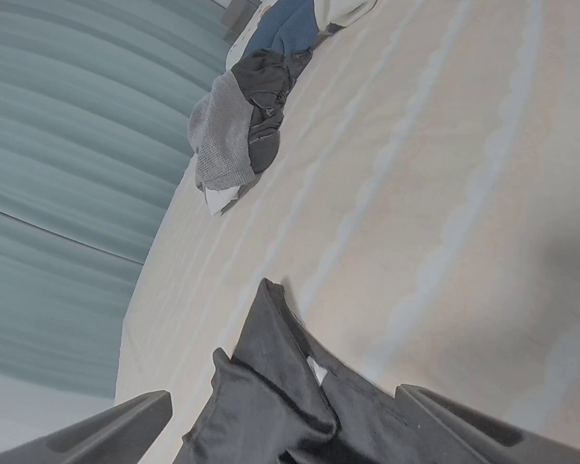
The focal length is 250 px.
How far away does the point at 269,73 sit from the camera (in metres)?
0.397

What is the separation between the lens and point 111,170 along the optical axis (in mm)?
1257

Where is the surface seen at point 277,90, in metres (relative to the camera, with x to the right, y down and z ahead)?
(-0.019, -0.243, 0.402)

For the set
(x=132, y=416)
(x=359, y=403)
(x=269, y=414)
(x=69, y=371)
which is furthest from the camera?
(x=69, y=371)

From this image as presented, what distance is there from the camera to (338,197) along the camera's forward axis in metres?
0.206

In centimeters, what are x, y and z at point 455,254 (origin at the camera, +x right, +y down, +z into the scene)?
(8.7, 0.9, 11.6)

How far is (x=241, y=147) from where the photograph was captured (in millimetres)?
328

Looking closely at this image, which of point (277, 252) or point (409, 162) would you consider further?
point (277, 252)

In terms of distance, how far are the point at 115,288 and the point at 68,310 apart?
1.411 ft

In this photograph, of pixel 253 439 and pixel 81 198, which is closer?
pixel 253 439

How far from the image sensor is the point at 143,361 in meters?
0.525

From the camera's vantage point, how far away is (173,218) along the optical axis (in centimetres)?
87.7

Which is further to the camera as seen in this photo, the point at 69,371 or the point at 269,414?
the point at 69,371

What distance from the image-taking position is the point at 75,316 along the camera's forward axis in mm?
1371

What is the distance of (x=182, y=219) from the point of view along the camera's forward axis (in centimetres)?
72.0

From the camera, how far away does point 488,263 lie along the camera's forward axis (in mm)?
100

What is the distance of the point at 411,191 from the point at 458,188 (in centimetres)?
3.1

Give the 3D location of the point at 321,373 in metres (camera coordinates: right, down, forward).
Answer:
(0.022, 0.092, 0.144)

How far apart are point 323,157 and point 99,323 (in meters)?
2.063

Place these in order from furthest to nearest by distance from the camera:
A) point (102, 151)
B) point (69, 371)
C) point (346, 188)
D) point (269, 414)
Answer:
1. point (69, 371)
2. point (102, 151)
3. point (346, 188)
4. point (269, 414)

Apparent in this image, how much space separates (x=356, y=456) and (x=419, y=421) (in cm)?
6.8

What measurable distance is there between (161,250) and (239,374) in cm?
77.7

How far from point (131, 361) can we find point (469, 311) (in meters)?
0.937
